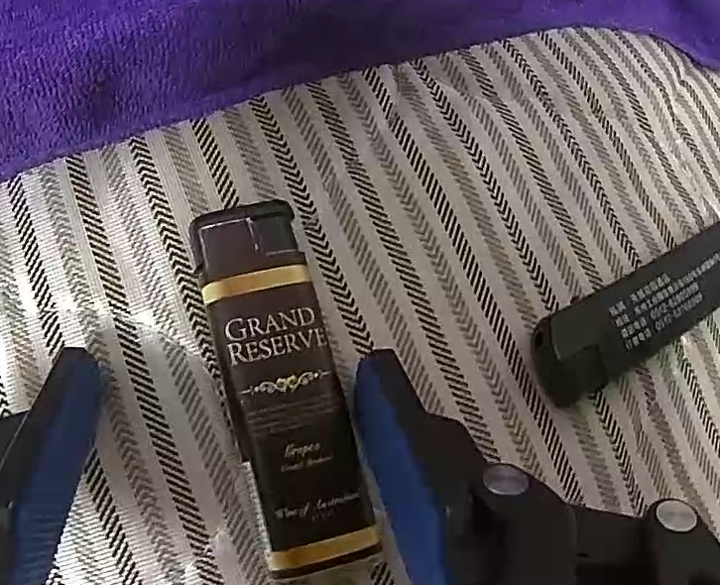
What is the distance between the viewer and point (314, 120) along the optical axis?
147 millimetres

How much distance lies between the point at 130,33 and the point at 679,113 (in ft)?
0.56

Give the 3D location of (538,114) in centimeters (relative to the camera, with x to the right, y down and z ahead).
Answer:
(5.2, -4.8, 16.2)

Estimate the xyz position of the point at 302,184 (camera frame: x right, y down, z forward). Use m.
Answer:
(-0.013, -0.025, 0.141)

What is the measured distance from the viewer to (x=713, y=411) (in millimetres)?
146

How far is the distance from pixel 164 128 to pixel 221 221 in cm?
3.3

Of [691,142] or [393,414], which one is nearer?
[393,414]

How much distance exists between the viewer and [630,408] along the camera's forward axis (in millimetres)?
141

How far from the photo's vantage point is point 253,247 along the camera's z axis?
0.12 metres

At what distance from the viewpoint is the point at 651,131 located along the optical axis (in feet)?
0.56

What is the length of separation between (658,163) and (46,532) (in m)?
0.18

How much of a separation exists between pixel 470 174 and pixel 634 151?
0.06 meters

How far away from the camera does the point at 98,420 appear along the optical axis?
0.369 ft

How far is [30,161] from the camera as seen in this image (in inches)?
4.82

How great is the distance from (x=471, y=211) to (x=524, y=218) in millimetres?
15

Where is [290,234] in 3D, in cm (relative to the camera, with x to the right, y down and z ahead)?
(-1.5, -1.2, 12.8)

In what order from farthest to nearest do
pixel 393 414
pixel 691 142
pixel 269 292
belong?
pixel 691 142 → pixel 269 292 → pixel 393 414

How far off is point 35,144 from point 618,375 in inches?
5.64

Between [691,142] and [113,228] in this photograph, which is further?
[691,142]

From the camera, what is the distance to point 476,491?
0.08 metres

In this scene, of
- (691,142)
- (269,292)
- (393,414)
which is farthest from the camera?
(691,142)

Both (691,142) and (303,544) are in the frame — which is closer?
(303,544)

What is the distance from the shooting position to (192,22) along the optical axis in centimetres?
10.9
